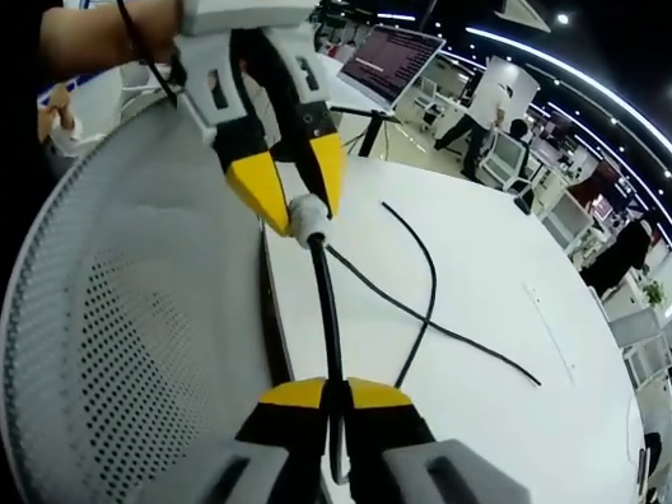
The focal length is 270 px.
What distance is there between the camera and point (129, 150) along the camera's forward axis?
126 millimetres

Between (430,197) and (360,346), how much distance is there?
482 mm

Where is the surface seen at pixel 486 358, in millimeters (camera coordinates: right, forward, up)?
(239, 353, -167)

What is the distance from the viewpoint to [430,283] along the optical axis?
43.0cm

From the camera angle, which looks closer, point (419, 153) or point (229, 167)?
point (229, 167)

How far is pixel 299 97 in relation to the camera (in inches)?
5.09

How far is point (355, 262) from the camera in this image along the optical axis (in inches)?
15.99

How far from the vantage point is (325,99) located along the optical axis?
0.450 feet

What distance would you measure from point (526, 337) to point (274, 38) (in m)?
0.586

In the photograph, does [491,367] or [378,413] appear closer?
[378,413]

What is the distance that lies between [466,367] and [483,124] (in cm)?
365.2

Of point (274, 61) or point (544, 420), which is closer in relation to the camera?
point (274, 61)

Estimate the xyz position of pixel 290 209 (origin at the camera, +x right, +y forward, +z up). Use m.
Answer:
(-0.023, 0.137, 0.022)

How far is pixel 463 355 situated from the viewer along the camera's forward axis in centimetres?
34.5

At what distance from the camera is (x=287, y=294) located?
1.082 ft

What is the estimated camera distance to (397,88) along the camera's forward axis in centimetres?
55.4

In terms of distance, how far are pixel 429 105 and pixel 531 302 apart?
4.518m

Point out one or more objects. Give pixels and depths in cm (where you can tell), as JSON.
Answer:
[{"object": "gland", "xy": [307, 218], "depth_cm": 13.1}, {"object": "cable", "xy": [326, 298]}]
